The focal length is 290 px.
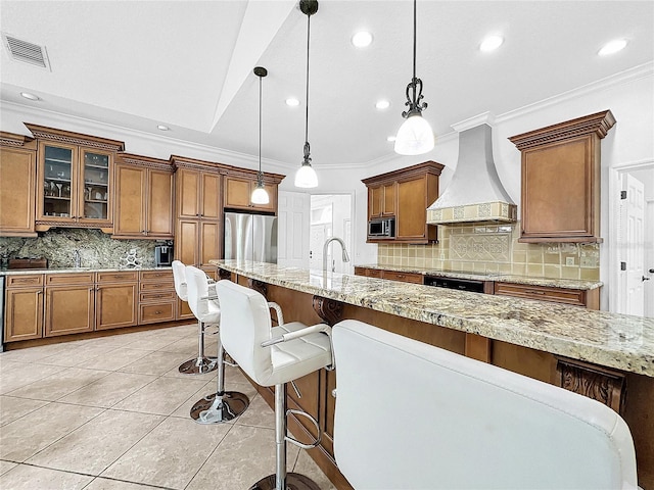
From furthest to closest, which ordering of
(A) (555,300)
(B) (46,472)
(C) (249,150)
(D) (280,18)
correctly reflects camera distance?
(C) (249,150)
(A) (555,300)
(D) (280,18)
(B) (46,472)

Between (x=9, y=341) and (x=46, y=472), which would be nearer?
(x=46, y=472)

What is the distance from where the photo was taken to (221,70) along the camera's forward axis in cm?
342

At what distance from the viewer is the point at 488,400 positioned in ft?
1.32

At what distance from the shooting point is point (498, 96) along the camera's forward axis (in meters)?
3.06

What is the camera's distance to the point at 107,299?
3607 mm

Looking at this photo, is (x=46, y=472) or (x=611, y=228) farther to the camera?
(x=611, y=228)

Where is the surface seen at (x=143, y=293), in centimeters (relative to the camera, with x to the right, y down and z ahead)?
(-245, 65, 383)

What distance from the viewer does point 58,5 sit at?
2598 millimetres

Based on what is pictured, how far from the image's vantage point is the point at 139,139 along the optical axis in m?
4.19

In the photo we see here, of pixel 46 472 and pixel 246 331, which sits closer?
pixel 246 331

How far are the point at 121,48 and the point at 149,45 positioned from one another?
29cm

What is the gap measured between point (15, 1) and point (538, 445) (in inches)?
172

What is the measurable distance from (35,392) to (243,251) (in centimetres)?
265

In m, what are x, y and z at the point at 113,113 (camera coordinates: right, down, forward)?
(-2.66, -1.64, 3.58)

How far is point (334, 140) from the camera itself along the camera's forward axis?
173 inches

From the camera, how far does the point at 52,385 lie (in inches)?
95.7

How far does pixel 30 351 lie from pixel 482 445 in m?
4.52

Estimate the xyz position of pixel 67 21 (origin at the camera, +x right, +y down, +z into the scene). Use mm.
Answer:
(-2463, -2123, 2723)

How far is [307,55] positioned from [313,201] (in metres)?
6.22

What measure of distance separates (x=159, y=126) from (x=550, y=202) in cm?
480

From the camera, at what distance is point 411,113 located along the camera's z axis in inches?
55.7

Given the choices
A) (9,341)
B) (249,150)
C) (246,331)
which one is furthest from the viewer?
(249,150)
